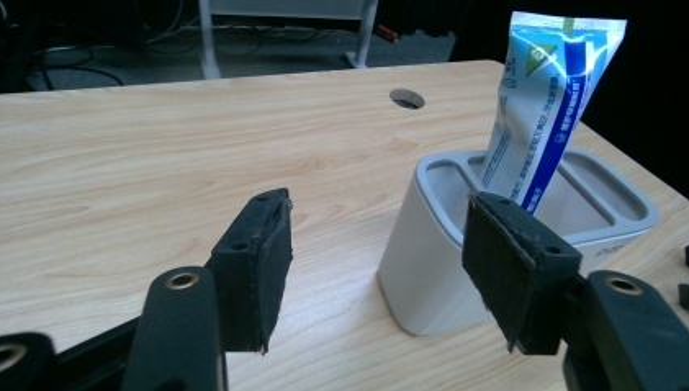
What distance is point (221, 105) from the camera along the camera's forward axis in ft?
1.327

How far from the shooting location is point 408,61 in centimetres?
201.9

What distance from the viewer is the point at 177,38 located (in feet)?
5.716

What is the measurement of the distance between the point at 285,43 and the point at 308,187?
5.822ft

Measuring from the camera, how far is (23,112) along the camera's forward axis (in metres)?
0.345

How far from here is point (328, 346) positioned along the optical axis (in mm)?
243

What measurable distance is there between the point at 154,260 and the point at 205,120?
0.176 m

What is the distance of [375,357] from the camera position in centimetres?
24.3

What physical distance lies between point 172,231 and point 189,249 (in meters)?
0.023

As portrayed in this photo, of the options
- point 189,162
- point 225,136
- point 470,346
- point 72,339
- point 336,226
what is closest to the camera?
point 72,339

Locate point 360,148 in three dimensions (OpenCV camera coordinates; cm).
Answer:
(1.8, -5.3, 39.5)

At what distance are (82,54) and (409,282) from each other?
73.53 inches

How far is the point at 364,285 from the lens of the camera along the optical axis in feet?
0.918

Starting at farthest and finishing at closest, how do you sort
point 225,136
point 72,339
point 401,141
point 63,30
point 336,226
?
point 63,30, point 401,141, point 225,136, point 336,226, point 72,339

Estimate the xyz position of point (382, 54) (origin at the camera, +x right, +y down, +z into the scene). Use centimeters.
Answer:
(21.3, -79.9, 201.8)

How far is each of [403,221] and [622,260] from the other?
0.871ft

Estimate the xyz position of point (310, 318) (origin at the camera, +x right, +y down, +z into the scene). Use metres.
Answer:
(-0.025, 0.088, 0.255)

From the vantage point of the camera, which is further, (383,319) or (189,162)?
(189,162)

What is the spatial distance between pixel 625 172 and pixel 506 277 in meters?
0.497

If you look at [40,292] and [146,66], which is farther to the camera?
[146,66]

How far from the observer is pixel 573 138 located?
488 mm

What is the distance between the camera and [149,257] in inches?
10.41

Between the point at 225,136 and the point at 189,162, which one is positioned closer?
the point at 189,162
